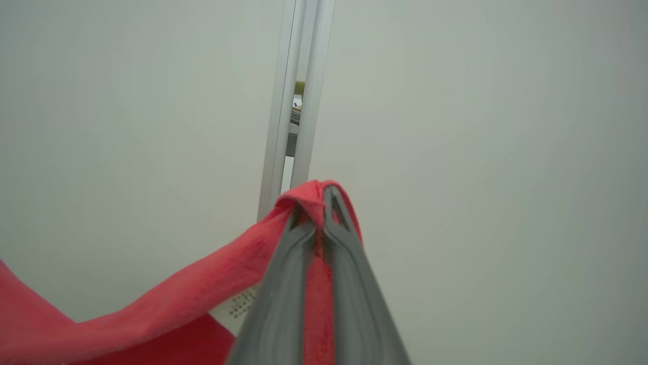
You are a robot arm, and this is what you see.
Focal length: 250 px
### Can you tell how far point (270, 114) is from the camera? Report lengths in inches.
18.2 in

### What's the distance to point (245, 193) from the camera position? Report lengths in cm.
47.2 cm

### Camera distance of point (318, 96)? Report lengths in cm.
45.4 cm

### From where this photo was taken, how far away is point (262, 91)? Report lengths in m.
0.455 m

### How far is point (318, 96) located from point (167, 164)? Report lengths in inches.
12.4 in

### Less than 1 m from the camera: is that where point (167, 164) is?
yes

